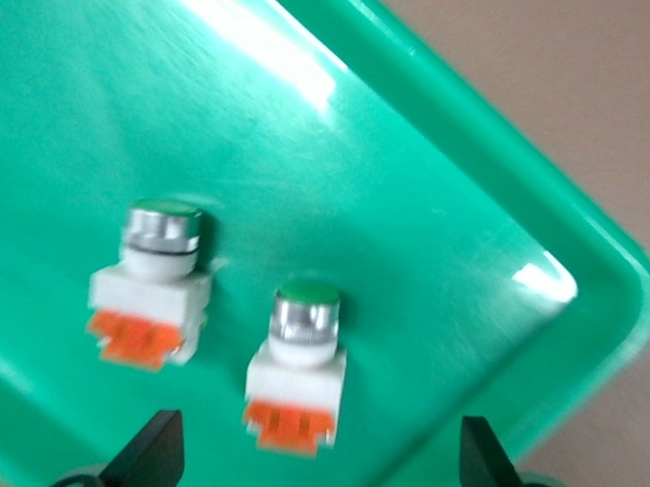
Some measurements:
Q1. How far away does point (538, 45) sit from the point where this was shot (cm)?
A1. about 17.8 cm

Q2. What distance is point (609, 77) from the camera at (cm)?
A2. about 17.7 cm

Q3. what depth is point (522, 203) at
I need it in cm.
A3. about 17.8 cm

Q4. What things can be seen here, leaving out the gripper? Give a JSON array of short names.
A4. ["push button", "push button", "green tray", "brownish surface"]

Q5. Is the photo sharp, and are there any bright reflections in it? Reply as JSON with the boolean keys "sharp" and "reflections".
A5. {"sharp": false, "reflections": true}

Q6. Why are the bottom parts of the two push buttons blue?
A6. They aren't blue; the bottom parts of both are orange.

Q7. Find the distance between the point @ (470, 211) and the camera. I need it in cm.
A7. about 19.2 cm

